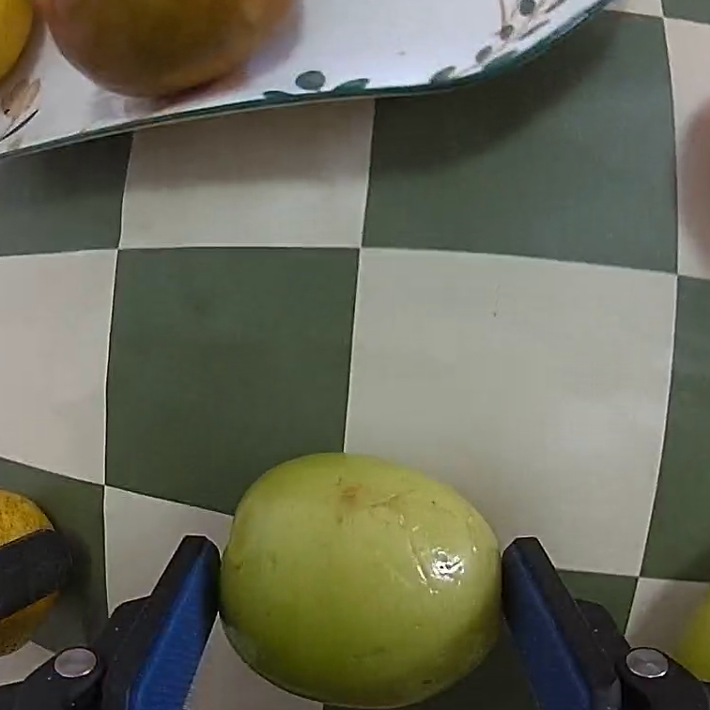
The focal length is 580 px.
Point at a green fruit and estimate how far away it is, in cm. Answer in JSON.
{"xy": [360, 573], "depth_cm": 9.7}
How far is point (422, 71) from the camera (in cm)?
11.2
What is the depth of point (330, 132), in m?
0.144
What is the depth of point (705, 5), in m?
0.111
